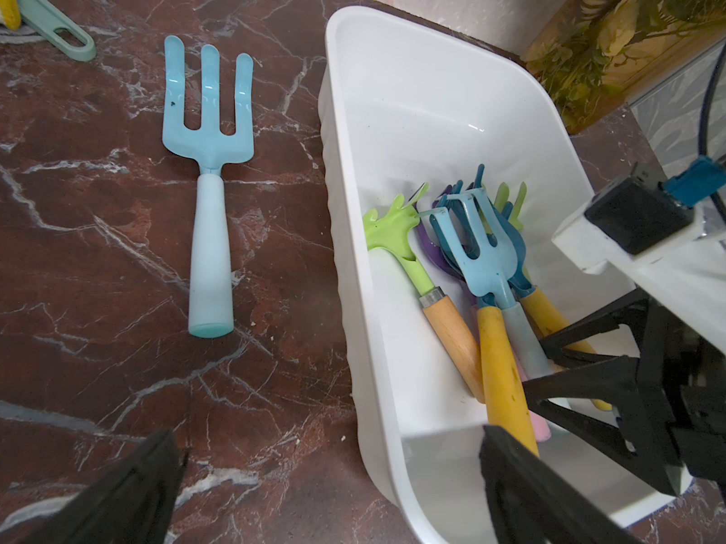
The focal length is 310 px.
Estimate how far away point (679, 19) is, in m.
0.328
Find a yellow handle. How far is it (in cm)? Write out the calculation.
Position in the image: (503, 390)
Edges: (484, 387), (520, 379)
Apparent span = √((520 − 484)² + (387 − 379)²) = 37 px
Physical span ≈ 2.4 cm
Depth = focal length × physical span / apparent span = 310 × 2.4 / 37 = 20.1 cm
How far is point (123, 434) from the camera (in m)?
0.161
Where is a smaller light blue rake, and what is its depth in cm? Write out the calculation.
Position in the image: (213, 148)
Edges: (208, 45), (208, 337)
Apparent span = 337 − 45 = 292 px
Physical span ≈ 20.6 cm
Depth = focal length × physical span / apparent span = 310 × 20.6 / 292 = 21.9 cm
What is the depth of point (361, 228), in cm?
17.1
